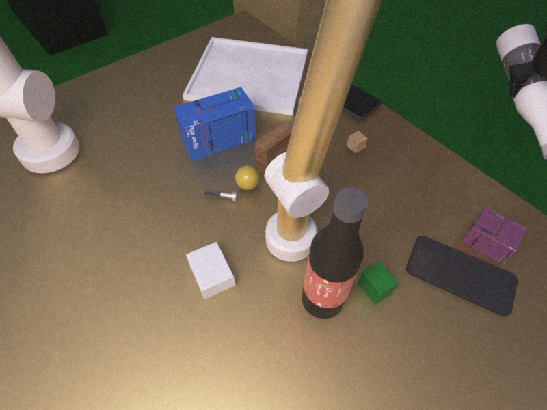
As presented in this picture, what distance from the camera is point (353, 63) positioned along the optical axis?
0.363 m

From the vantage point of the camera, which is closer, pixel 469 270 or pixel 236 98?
pixel 469 270

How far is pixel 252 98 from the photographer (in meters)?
0.809

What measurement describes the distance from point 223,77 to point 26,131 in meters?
0.387

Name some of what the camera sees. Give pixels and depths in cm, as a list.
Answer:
- box (494, 235): 58.4 cm
- bottle (335, 257): 42.3 cm
- phone (463, 275): 58.0 cm

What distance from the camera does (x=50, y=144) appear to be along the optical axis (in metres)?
0.671

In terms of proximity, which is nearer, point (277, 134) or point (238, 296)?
point (238, 296)

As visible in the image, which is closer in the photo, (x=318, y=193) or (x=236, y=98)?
(x=318, y=193)

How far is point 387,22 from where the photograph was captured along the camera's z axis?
6.982ft

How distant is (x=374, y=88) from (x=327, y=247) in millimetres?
1541

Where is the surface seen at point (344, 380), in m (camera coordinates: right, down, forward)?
(0.089, 0.219, 0.501)

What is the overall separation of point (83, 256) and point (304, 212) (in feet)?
1.113

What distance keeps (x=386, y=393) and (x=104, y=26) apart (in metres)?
2.180

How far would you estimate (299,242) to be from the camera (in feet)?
1.893

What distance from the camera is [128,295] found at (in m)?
0.562

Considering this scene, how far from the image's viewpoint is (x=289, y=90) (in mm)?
826

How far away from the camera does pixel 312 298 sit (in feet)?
1.681

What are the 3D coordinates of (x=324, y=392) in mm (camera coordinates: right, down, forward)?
(62, 230, 493)
